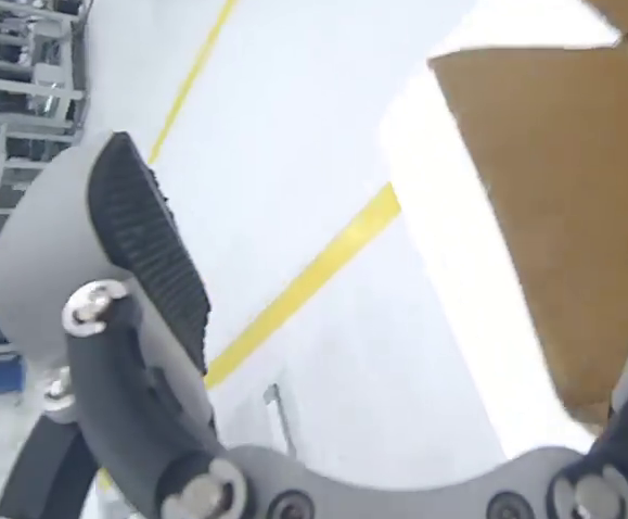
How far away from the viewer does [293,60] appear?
1.92m

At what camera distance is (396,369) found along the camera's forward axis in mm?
1529

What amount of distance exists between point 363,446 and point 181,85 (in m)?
2.07

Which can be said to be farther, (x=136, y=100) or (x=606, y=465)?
(x=136, y=100)

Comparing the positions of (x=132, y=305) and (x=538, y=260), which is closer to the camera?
(x=132, y=305)

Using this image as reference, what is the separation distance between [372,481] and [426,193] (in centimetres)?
128.8

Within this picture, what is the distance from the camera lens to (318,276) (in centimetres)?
183.0

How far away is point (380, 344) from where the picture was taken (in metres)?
1.58

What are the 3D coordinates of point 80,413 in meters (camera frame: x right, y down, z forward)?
(-0.030, 0.020, 0.078)

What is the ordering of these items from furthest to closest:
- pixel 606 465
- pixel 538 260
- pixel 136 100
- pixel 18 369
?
pixel 18 369 → pixel 136 100 → pixel 538 260 → pixel 606 465

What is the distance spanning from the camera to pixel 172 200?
9.583 ft

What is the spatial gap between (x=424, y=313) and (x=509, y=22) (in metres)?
1.04

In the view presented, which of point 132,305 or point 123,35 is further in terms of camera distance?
point 123,35

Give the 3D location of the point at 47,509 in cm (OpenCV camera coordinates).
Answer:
(-3.7, 3.5, 8.6)

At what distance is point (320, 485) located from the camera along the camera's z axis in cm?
6.9

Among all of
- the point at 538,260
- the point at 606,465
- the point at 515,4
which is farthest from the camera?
the point at 515,4

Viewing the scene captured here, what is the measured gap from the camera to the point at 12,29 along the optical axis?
4.81 meters

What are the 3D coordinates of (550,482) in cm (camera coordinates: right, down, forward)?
(2.8, 2.7, 6.4)

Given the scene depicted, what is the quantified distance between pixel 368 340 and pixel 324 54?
38.19 inches

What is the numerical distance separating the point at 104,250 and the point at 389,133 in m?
0.56

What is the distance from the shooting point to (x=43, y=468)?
0.291ft

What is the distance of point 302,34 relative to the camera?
186.6cm

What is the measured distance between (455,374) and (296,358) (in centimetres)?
73.2
